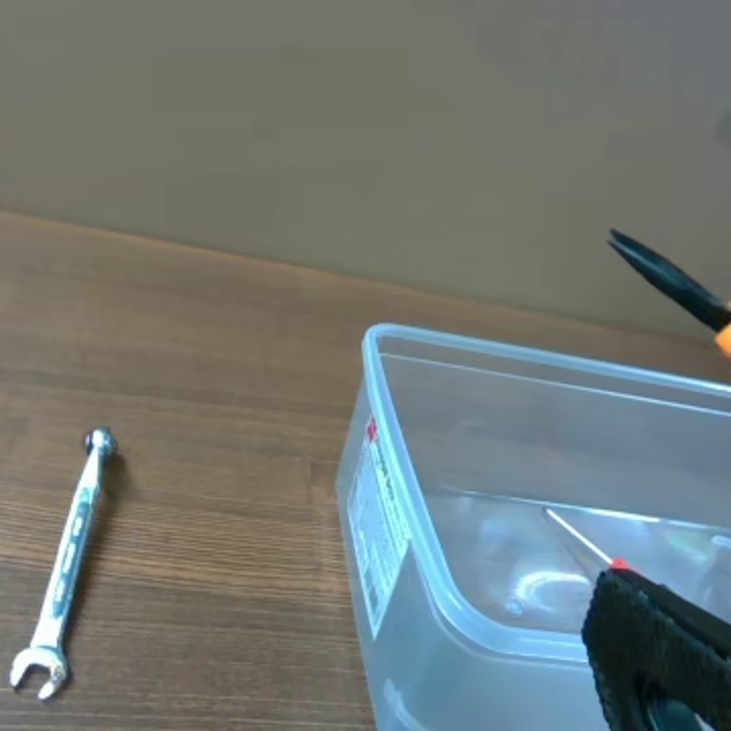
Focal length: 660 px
Operator: The container near <508, 435> is how far from the camera (cm)? Digits only.
Robot: 36.7
Operator: Sideways and up-down adjustment to point the claw at the wrench near <43, 656> (cm)?
Robot: 8.9 to the left, then 13.4 down
Operator: From the camera, how far is the wrench near <43, 656> (cm)? Digits only.
Robot: 24.6
Operator: I need to center on the container near <508, 435>. Shift left or right?
Robot: right
